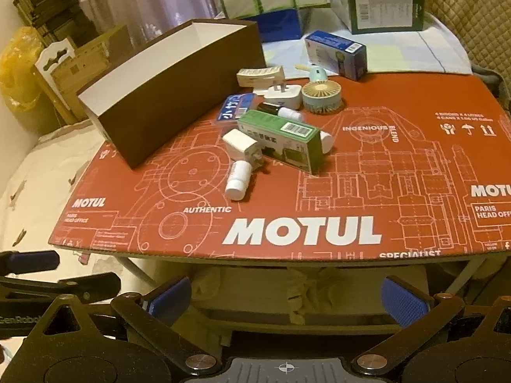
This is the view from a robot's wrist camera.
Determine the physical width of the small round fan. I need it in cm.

approximately 6.3 centimetres

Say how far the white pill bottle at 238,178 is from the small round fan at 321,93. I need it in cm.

approximately 19.5 centimetres

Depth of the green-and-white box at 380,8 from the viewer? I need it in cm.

approximately 56.2 centimetres

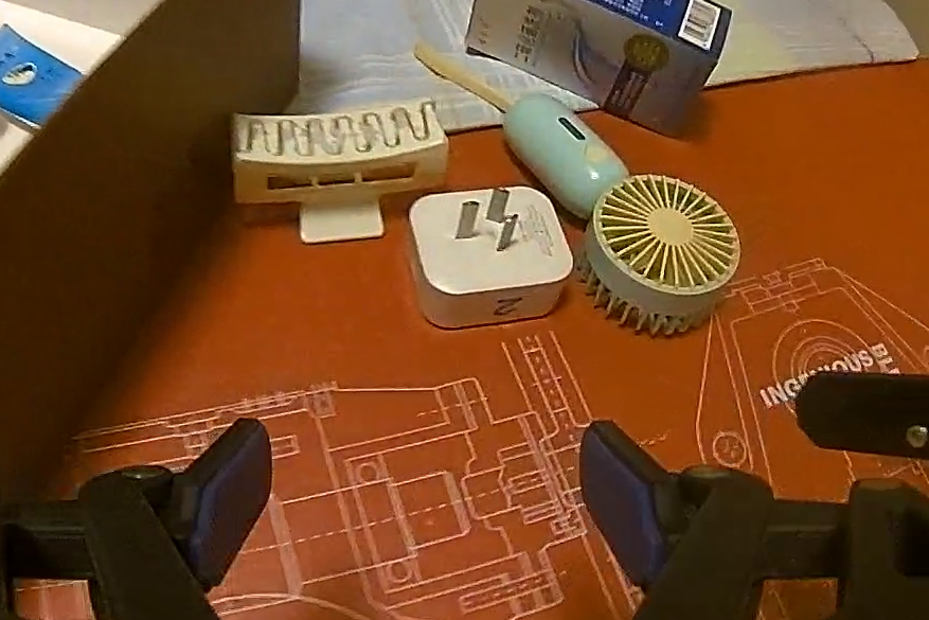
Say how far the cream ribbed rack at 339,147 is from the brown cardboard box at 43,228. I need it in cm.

approximately 12.9 centimetres

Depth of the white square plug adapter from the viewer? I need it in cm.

approximately 29.5 centimetres

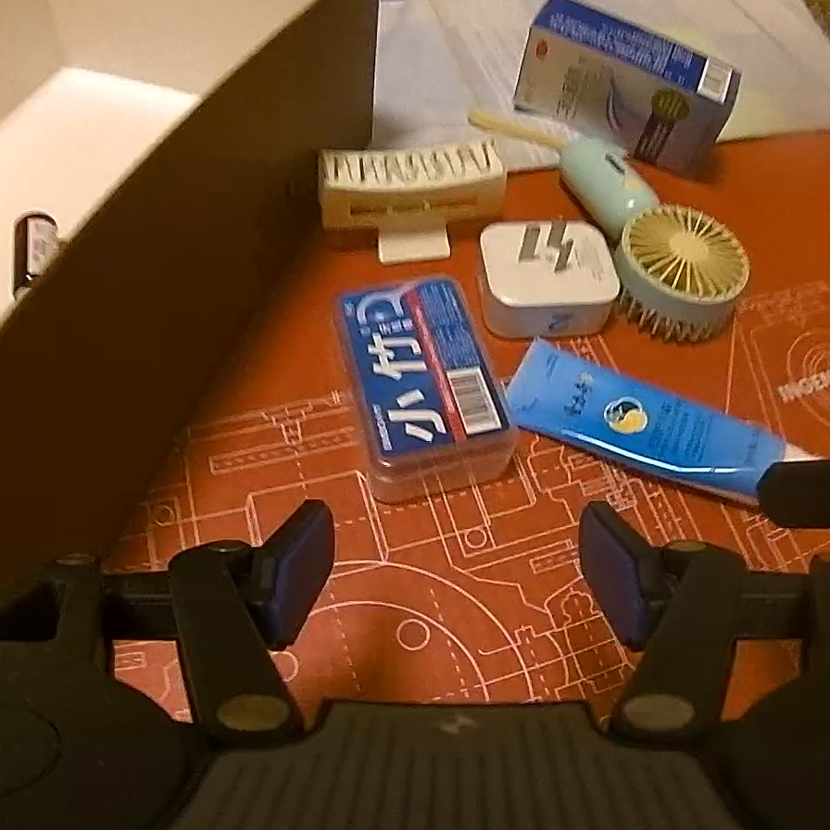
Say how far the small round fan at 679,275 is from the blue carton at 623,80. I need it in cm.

approximately 12.4 centimetres

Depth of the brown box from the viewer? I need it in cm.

approximately 19.7 centimetres

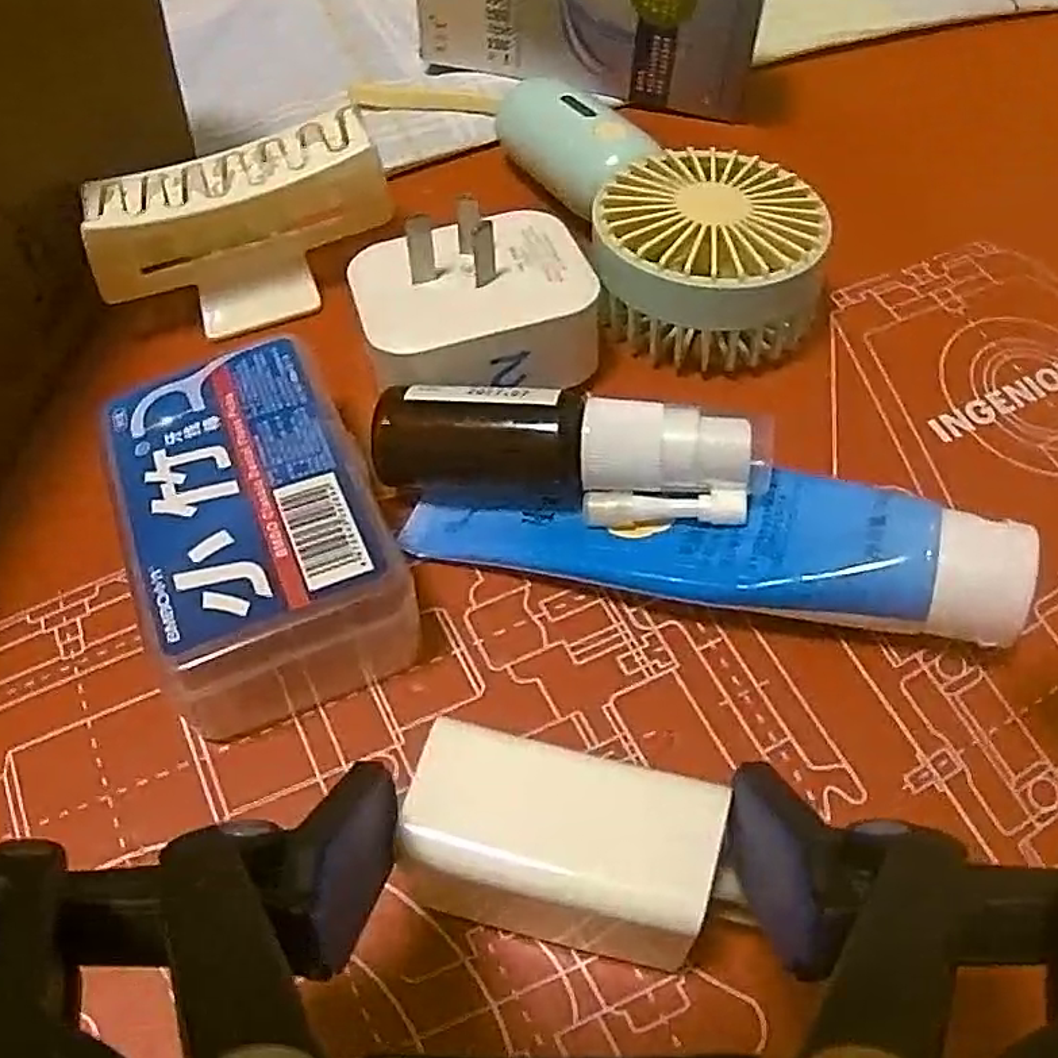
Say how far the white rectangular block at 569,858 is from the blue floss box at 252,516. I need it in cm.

approximately 9.8 centimetres

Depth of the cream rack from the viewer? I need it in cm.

approximately 24.8 centimetres

